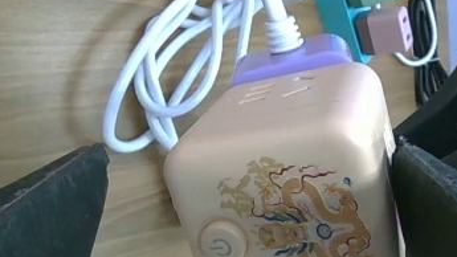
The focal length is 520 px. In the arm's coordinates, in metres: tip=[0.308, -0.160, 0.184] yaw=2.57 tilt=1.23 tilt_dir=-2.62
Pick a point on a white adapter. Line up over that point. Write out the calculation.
White adapter: at (278, 176)
Where the gripper would land: (248, 155)
Error right in the image ≈ -0.013 m (measured parallel to the ground, though from here the point appears right of the landing spot)
Error up in the image ≈ -0.005 m
Image right, in the arm's axes = (cos(yaw), sin(yaw)) = (cos(2.57), sin(2.57)) = (-0.841, 0.541)
Image up, in the arm's axes = (-sin(yaw), cos(yaw)) = (-0.541, -0.841)
Move = error right × image right + error up × image up = -0.013 × (-0.841, 0.541) + (-0.005) × (-0.541, -0.841) = (0.014, -0.003) m
New position = tip + move = (0.308, -0.160) + (0.014, -0.003) = (0.322, -0.163) m
Distance to move = √(0.014² + (-0.003)²) = 0.014 m
Already lined up (within 0.02 m)? 0.014 < 0.02, so yes
